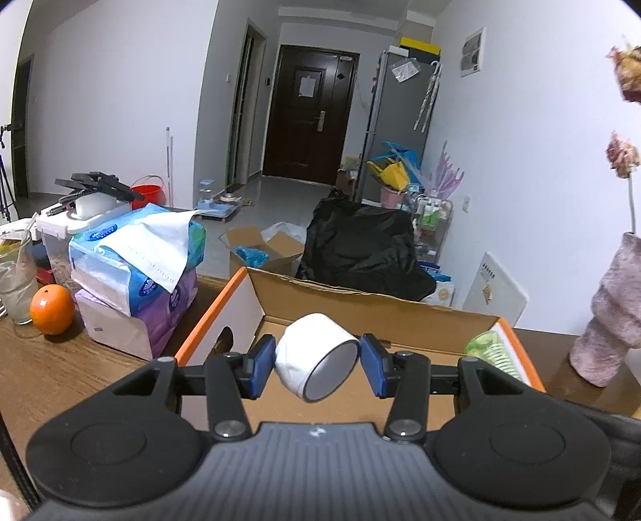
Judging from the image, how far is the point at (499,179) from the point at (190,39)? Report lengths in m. 2.49 m
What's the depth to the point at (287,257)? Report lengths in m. 1.64 m
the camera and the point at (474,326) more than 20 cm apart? yes
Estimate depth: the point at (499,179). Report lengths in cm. 121 cm
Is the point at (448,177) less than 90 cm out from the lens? no
